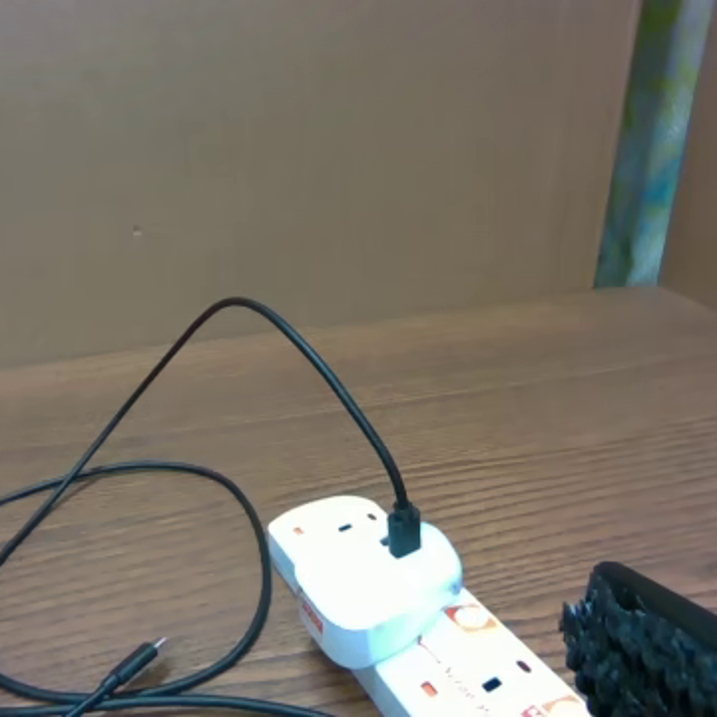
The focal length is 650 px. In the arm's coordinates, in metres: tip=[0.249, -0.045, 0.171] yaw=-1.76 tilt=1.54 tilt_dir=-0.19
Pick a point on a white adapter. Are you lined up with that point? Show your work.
White adapter: at (371, 594)
Where the gripper would land if it went straight down: below the image
Error right in the image ≈ 0.031 m
Error up in the image ≈ 0.124 m
Image right, in the arm's axes = (cos(yaw), sin(yaw)) = (cos(-1.76), sin(-1.76)) = (-0.188, -0.982)
Image up, in the arm's axes = (-sin(yaw), cos(yaw)) = (0.982, -0.188)
Move = error right × image right + error up × image up = 0.031 × (-0.188, -0.982) + 0.124 × (0.982, -0.188) = (0.116, -0.054) m
Target = tip + move = (0.249, -0.045) + (0.116, -0.054) = (0.365, -0.099) m
Distance to move = √(0.116² + (-0.054)²) = 0.128 m
Lined up (within 0.02 m)? 0.128 ≥ 0.02, so no
